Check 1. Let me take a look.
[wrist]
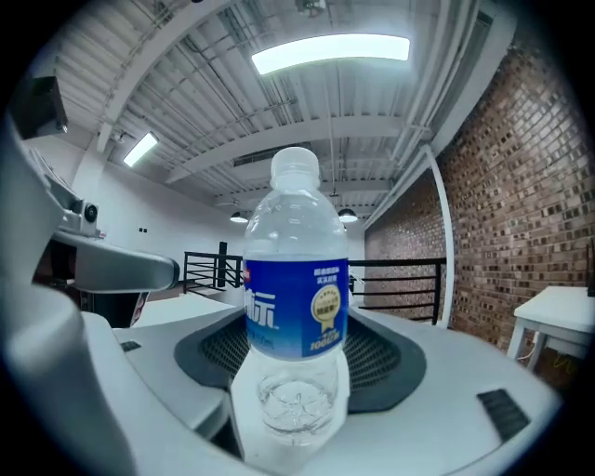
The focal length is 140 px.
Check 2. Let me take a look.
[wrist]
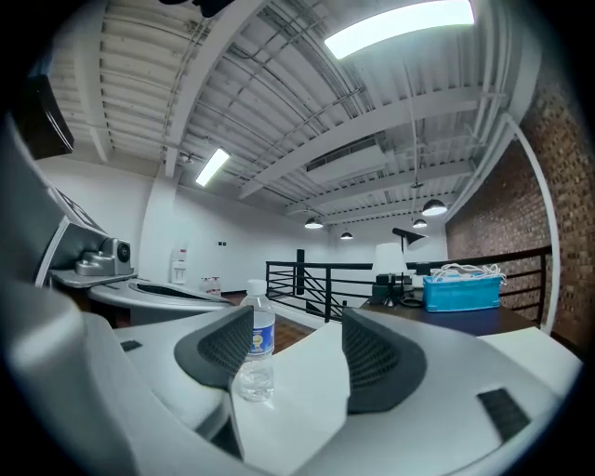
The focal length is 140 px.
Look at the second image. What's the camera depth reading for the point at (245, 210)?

About 3.77 meters

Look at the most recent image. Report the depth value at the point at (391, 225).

About 4.56 meters

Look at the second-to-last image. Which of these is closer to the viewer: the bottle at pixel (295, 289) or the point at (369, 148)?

The bottle at pixel (295, 289)

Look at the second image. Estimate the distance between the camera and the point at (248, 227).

About 3.82 meters

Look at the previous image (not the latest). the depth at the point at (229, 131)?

About 1.84 meters

